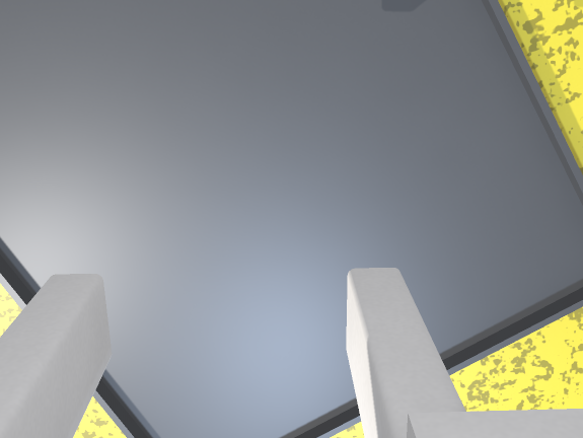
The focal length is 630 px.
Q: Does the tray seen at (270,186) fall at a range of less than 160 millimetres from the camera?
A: No
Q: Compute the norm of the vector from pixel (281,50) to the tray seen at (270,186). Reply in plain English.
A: Around 47 millimetres.
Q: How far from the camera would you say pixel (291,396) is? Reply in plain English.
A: 249 millimetres.
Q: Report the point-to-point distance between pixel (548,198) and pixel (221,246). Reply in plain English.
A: I'd say 119 millimetres.
